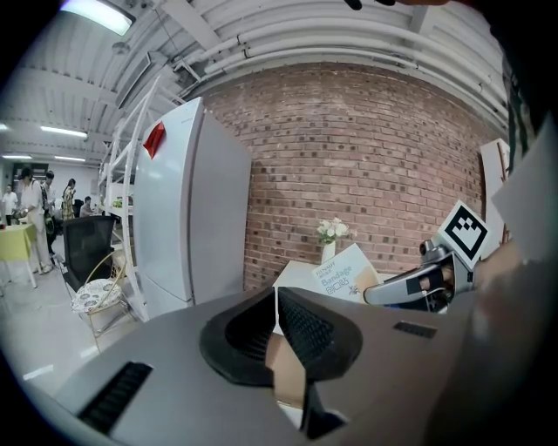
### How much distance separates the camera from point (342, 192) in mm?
810 mm

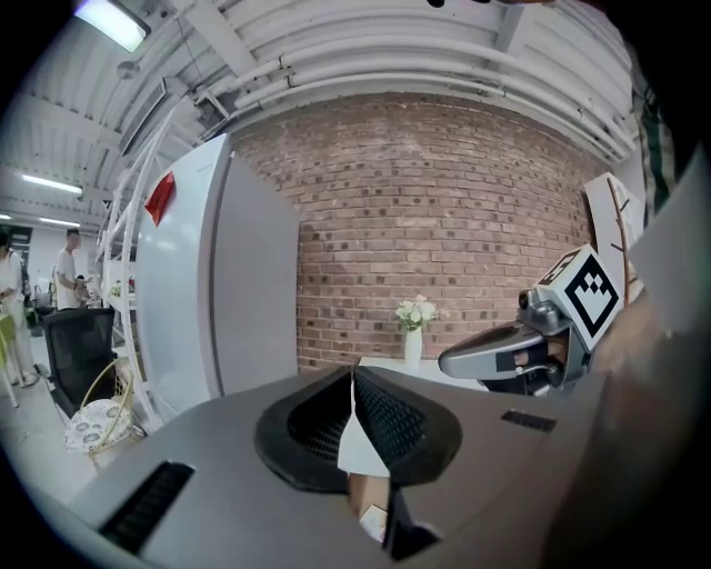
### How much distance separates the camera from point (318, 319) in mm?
898 mm

